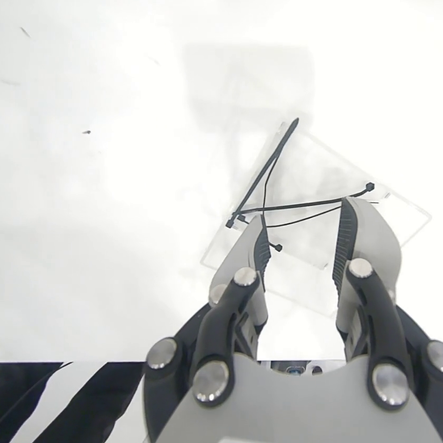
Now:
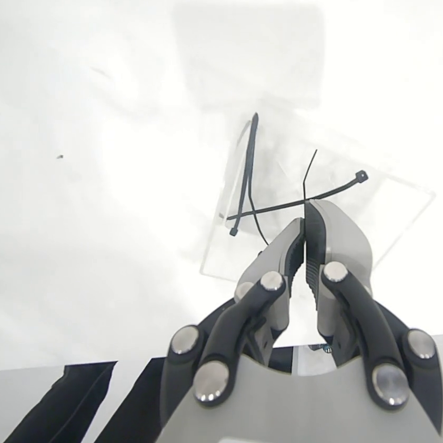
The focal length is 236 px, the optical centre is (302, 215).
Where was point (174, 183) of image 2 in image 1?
[191, 172]
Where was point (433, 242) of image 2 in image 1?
[419, 261]
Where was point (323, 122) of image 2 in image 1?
[341, 137]
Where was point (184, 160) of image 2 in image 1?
[206, 152]
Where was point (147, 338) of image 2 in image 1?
[114, 336]
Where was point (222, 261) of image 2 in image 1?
[219, 258]
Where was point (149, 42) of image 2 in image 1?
[202, 42]
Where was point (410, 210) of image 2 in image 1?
[403, 228]
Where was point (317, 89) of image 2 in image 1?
[341, 108]
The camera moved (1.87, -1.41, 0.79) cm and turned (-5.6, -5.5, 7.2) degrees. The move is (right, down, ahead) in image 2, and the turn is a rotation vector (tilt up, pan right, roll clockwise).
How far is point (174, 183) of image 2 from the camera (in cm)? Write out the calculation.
Same point in image 1: (191, 172)
Lens distortion: small
Corrected for the turn = (191, 172) rotated by (5.6, 5.5, -7.2) degrees = (210, 163)
Disparity in x = 210 - 174 = 36 px
Pixels from centre = 210 - 302 = -92 px
Depth = (focal length · move right - pixels from centre · move ahead) / disparity = (236 · 1.87 - (-92) · 0.79) / 36 = (441.32 - (-72.68)) / 36 = 514 / 36 = 14.3 cm
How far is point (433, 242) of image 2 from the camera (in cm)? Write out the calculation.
Same point in image 1: (419, 261)
Lens distortion: small
Corrected for the turn = (419, 261) rotated by (5.6, 5.5, -7.2) degrees = (451, 222)
Disparity in y = 222 - 242 = -20 px
Pixels from centre = 222 - 215 = 7 px
Depth = (focal length · move down - pixels from centre · move ahead) / disparity = (236 · (-1.41) - 7 · 0.79) / (-20) = (-332.76 - 5.53) / (-20) = -338.29 / (-20) = 16.9 cm
